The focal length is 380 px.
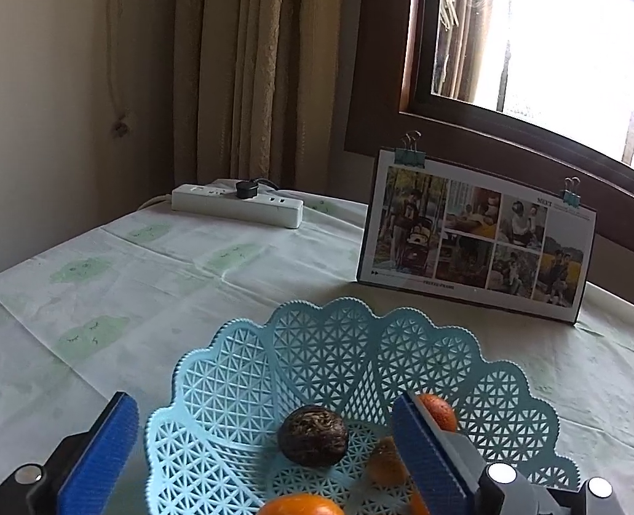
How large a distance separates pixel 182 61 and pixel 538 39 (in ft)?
2.950

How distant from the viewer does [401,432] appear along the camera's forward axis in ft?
0.324

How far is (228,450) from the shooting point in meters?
0.173

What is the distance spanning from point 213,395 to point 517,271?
354mm

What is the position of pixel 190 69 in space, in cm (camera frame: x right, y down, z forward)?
(-26.2, -42.8, 73.5)

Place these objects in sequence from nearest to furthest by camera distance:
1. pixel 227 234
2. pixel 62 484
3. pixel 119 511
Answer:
pixel 62 484 → pixel 119 511 → pixel 227 234

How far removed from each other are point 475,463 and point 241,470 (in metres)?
0.137

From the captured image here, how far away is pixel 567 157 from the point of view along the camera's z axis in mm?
733

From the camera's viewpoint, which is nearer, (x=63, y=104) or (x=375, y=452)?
(x=375, y=452)

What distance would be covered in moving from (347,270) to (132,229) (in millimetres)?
272

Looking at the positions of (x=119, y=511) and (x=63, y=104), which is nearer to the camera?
(x=119, y=511)

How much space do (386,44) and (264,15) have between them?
0.272m

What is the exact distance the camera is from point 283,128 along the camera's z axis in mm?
783

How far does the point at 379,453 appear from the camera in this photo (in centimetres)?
17.6

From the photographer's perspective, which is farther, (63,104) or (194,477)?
(63,104)

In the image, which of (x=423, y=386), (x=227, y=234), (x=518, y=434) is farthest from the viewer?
(x=227, y=234)

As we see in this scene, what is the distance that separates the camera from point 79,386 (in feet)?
0.668

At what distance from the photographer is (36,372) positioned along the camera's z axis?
20.3 centimetres

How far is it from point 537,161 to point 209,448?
0.802 metres

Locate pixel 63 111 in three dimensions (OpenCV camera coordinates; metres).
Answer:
(-0.471, -0.300, 0.571)

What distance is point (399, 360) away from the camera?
0.243 meters

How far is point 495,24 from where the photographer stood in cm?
81.2

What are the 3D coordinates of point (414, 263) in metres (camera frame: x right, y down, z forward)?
(0.103, 0.005, 0.390)
